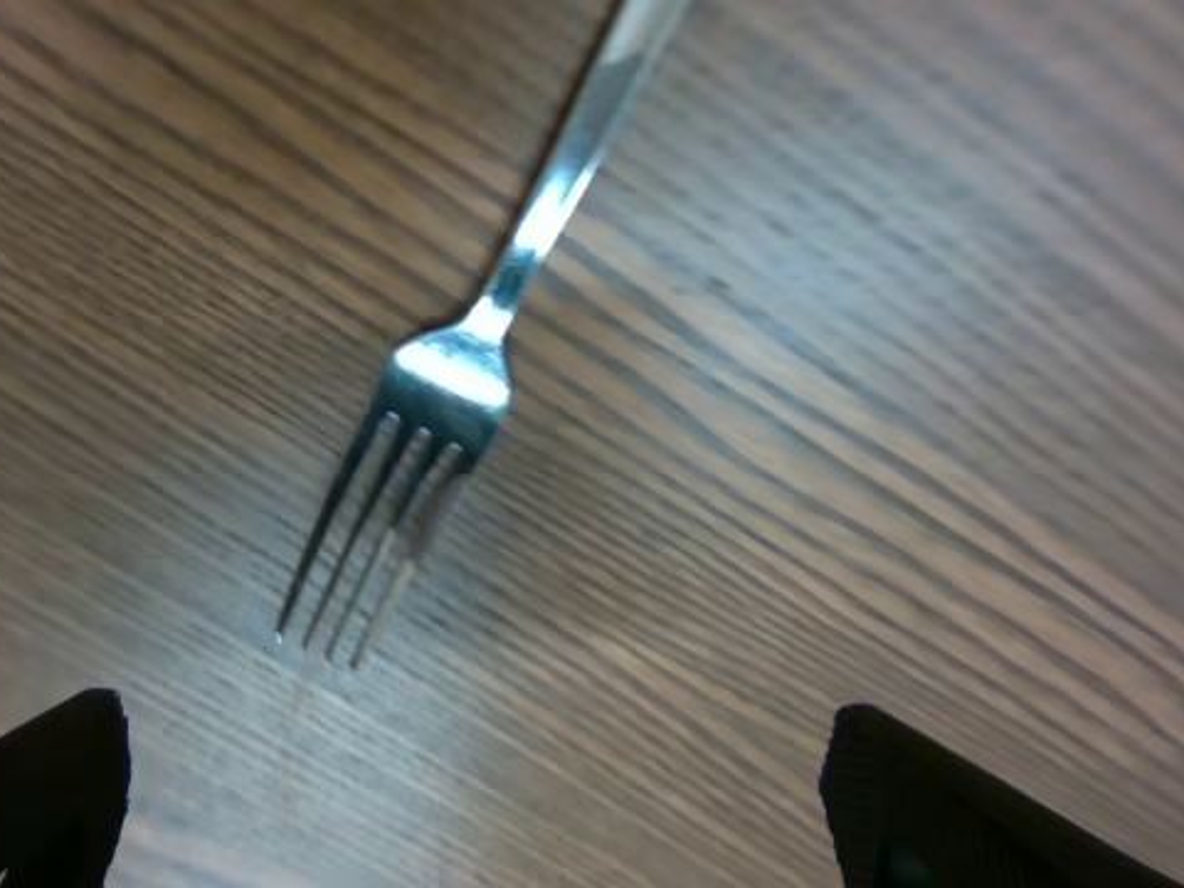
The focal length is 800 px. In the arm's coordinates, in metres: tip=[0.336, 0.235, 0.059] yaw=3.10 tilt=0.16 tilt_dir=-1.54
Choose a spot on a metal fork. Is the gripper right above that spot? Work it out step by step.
Metal fork: at (442, 395)
Spot straight below the gripper: (481, 517)
Offset right in the image ~ -0.008 m
Offset up in the image ~ 0.025 m
Image right, in the arm's axes = (cos(yaw), sin(yaw)) = (cos(3.10), sin(3.10)) = (-0.999, 0.042)
Image up, in the arm's axes = (-sin(yaw), cos(yaw)) = (-0.042, -0.999)
Move = offset right * image right + offset up * image up = -0.008 * (-0.999, 0.042) + 0.025 * (-0.042, -0.999) = (0.007, -0.025) m
New position = tip + move = (0.336, 0.235) + (0.007, -0.025) = (0.343, 0.210) m
Distance to move = sqrt(0.007**2 + (-0.025)**2) = 0.026 m
Lined up (within 0.02 m)? 0.026 >= 0.02, so no
